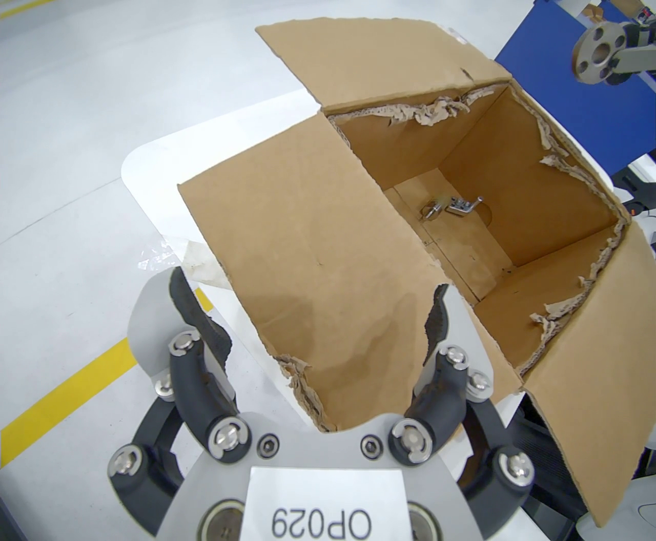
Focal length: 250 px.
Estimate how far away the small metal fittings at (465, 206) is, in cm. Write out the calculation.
Real size ≈ 4.9 cm
Edge pixels: (447, 206), (477, 206)
Size in pixels = 477 - 447 = 30 px
Distance from the camera = focal length * real size / size in pixels = 250 * 4.9 / 30 = 40.8 cm
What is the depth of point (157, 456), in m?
0.068
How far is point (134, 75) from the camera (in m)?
1.176
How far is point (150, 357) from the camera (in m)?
0.078
